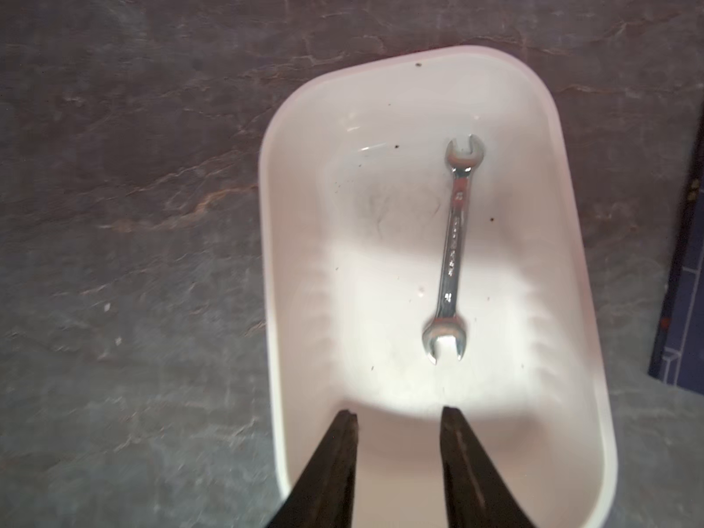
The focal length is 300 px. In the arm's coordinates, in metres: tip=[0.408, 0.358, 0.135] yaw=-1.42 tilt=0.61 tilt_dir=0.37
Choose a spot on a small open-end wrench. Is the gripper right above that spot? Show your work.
Small open-end wrench: pixel (445, 327)
Where the gripper would land: (420, 360)
Gap right in the image ≈ 0.018 m
Gap up in the image ≈ 0.023 m
Image right, in the arm's axes = (cos(yaw), sin(yaw)) = (cos(-1.42), sin(-1.42)) = (0.150, -0.989)
Image up, in the arm's axes = (-sin(yaw), cos(yaw)) = (0.989, 0.150)
Move = gap right × image right + gap up × image up = 0.018 × (0.150, -0.989) + 0.023 × (0.989, 0.150) = (0.025, -0.014) m
New position = tip + move = (0.408, 0.358) + (0.025, -0.014) = (0.433, 0.344) m
Distance to move = √(0.025² + (-0.014)²) = 0.029 m
Lined up (within 0.02 m)? 0.029 ≥ 0.02, so no
